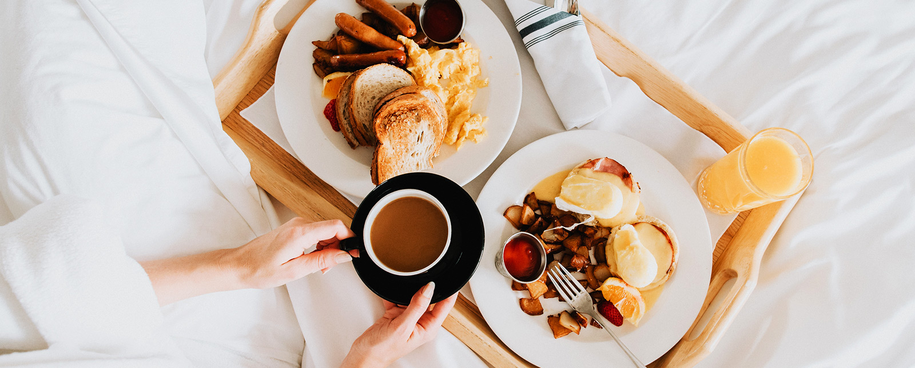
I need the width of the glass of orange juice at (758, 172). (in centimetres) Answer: About 7.6 centimetres, judging by the image.
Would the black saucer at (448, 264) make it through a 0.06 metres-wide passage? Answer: No
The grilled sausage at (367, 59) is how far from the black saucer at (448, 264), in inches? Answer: Best guess: 10.8 inches.
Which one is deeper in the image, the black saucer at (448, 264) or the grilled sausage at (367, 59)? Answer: The grilled sausage is farther.
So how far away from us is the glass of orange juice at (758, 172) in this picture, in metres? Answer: Approximately 0.577 metres.
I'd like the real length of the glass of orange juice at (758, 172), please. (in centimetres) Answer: Approximately 13.7 centimetres.
